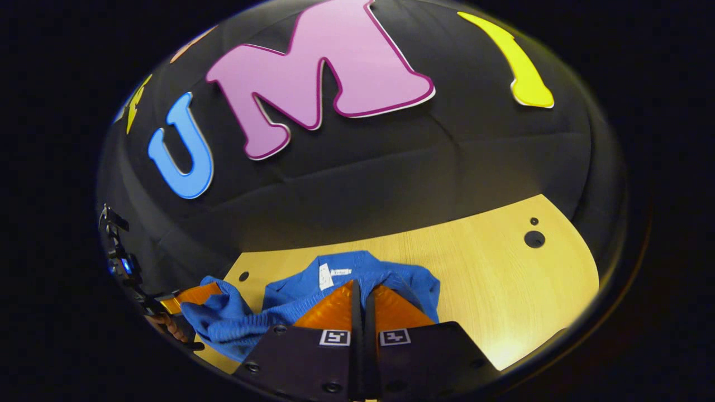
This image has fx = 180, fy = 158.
(1) For this image, is the camera closer to the point at (x=214, y=231) or not, when compared with the point at (x=280, y=206)? Yes or no?
Solution: no
(2) What's the range from the camera to the point at (x=281, y=245), in cm? Round it.
Solution: approximately 52 centimeters
(3) Would the point at (x=263, y=210) be farther from the viewpoint than the point at (x=317, y=188)? Yes or no?
Solution: yes
(4) Order the point at (x=337, y=224) and the point at (x=275, y=191) by distance to the camera: which is closest?
Solution: the point at (x=275, y=191)
(5) I need the actual distance from the point at (x=317, y=188) to the point at (x=337, y=224), not the on-screen one. I need it in cm. Round it.
Solution: approximately 12 centimeters
